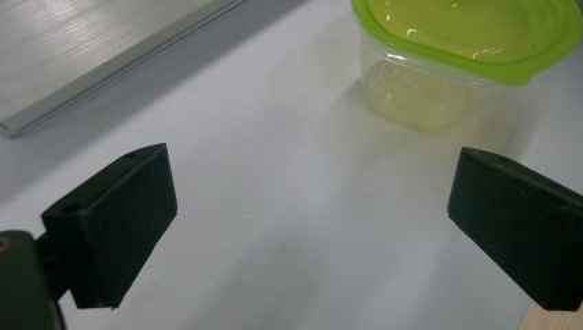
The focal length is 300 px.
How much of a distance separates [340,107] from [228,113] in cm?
7.1

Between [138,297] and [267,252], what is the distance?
0.200 ft

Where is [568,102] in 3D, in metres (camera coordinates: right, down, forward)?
(0.180, -0.041, 0.193)

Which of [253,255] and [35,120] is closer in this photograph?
[253,255]

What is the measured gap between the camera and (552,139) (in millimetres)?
177

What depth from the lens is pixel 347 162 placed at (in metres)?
0.170

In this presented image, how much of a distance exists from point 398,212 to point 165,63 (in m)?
0.187

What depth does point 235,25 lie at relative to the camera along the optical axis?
0.240 metres

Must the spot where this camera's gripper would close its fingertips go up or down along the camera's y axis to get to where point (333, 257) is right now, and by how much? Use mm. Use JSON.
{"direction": "down", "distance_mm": 42}

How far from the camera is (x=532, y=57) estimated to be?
123mm

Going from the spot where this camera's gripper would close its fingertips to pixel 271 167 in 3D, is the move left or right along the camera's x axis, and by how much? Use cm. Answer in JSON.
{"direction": "left", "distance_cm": 2.1}

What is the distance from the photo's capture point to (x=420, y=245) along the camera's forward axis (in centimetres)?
14.4

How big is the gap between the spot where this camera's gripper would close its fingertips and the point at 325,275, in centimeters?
5.6

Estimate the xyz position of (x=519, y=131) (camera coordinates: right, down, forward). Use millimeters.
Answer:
(139, -21, 181)

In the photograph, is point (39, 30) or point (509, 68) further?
point (39, 30)

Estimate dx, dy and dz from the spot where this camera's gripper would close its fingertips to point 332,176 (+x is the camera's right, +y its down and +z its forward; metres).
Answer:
(0.012, 0.004, 0.054)

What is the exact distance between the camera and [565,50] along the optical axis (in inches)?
4.95

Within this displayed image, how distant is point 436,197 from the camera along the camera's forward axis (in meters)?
0.158

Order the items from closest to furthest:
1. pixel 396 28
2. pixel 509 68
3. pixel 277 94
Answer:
pixel 509 68 → pixel 396 28 → pixel 277 94

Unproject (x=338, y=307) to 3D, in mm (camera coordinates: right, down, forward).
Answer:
(21, 62, 130)

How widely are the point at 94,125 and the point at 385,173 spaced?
181 mm

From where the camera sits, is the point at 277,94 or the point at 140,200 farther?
the point at 277,94

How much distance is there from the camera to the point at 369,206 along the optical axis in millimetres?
156

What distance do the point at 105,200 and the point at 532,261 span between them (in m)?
0.096

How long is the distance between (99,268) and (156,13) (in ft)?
0.733

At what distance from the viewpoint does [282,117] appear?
0.189 m

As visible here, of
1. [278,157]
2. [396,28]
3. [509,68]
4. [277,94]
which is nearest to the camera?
[509,68]
